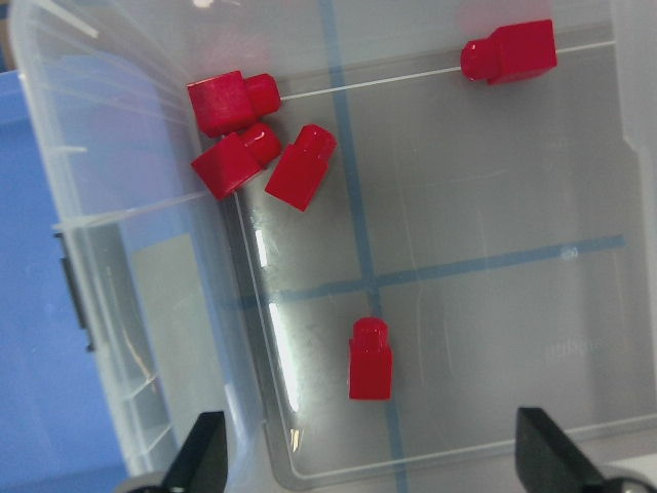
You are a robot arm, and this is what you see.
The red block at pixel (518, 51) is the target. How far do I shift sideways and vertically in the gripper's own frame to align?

right 11.2 centimeters, then up 17.0 centimeters

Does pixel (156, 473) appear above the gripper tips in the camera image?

no

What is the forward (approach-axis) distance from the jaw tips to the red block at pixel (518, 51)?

17.9 centimeters

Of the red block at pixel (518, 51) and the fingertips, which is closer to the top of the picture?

the red block at pixel (518, 51)

